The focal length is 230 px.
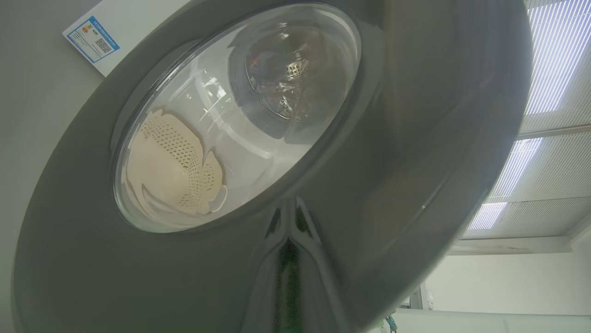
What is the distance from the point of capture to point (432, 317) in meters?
1.179

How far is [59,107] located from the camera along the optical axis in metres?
0.443

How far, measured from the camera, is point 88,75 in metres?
0.501

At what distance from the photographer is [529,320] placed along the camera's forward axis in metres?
0.993

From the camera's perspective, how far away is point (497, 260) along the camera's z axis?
5.983 ft

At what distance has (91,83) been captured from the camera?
507 mm

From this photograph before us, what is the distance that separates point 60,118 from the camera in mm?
441
